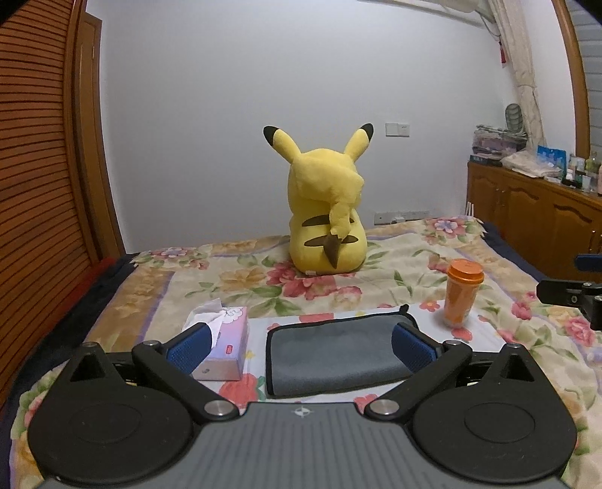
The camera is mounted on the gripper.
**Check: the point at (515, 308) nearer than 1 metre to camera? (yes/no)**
Yes.

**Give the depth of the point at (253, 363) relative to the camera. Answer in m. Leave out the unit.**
0.476

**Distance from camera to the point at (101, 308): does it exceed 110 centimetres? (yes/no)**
No.

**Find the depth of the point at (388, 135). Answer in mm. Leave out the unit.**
1625

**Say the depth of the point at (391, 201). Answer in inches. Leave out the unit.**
71.3

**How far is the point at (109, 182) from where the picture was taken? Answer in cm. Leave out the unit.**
151.7

